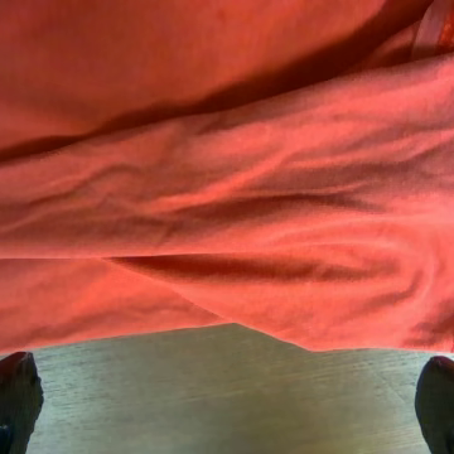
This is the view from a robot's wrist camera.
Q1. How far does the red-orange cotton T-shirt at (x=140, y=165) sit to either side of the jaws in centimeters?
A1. 4.1 cm left

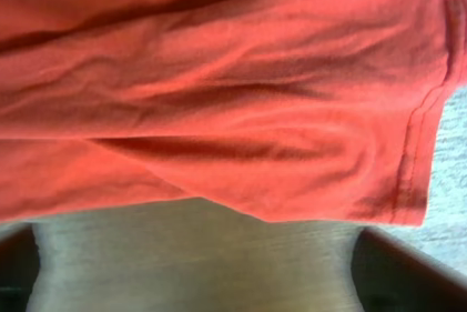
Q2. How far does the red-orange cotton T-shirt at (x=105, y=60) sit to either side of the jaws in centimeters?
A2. 4.8 cm left

